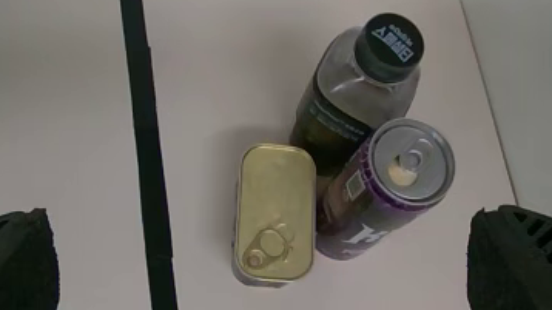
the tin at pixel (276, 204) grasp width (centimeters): 5.7
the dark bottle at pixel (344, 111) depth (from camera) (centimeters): 39.5
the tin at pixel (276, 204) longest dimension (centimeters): 10.2
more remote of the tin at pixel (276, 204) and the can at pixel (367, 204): tin
